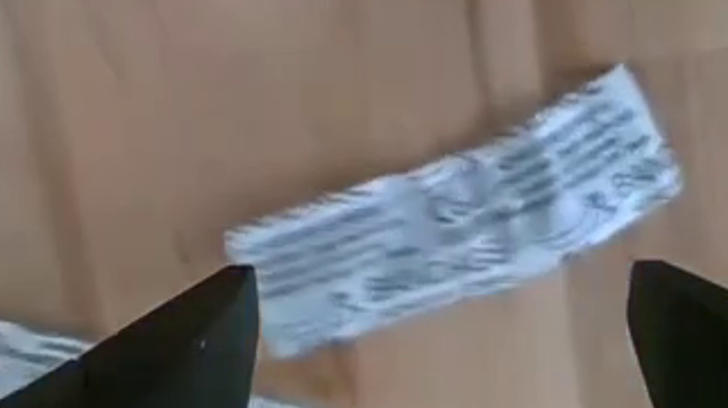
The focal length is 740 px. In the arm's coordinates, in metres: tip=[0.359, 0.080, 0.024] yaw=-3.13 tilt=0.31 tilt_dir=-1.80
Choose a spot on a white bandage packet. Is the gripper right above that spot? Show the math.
White bandage packet: pixel (445, 232)
Spot straight below the gripper: (429, 250)
Offset right in the image ≈ 0.003 m
Offset up in the image ≈ 0.003 m
Image right, in the arm's axes = (cos(yaw), sin(yaw)) = (cos(-3.13), sin(-3.13)) = (-1.000, -0.012)
Image up, in the arm's axes = (-sin(yaw), cos(yaw)) = (0.012, -1.000)
Move = offset right * image right + offset up * image up = 0.003 * (-1.000, -0.012) + 0.003 * (0.012, -1.000) = (-0.003, -0.003) m
Goal = tip + move = (0.359, 0.080) + (-0.003, -0.003) = (0.356, 0.077) m
Distance to move = sqrt((-0.003)^2 + (-0.003)^2) = 0.004 m
Lined up (within 0.02 m)? 0.004 < 0.02, so yes
